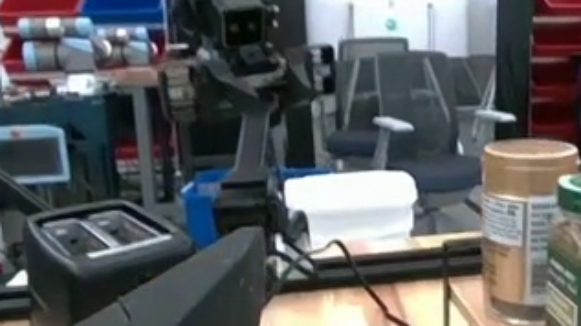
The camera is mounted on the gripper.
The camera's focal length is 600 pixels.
Query: Where along the depth axis is pixel (369,63), counting from the camera? Tell me briefly.
Result: 3.38 meters.
Query: the depth at the green jar at pixel (574,301)? Tell me briefly.
Result: It's about 0.28 meters away.
Query: How far is pixel (202,0) from me, looking through this camera? Tell me briefly.
Result: About 0.63 meters.
Query: How far off is pixel (156,138) from whoever took this picture? Tell me briefly.
Result: I'd say 3.04 meters.
Query: Tell me the distance from the camera to pixel (554,39). Tell me briefly.
Result: The depth is 4.59 meters.
Query: From where this photo was taken, how far away is pixel (153,57)? Tell me briefly.
Result: 3.32 meters.
Query: Need to know the nearer one: pixel (328,185) or pixel (162,184). Tell me briefly.
Result: Pixel (328,185) is closer to the camera.
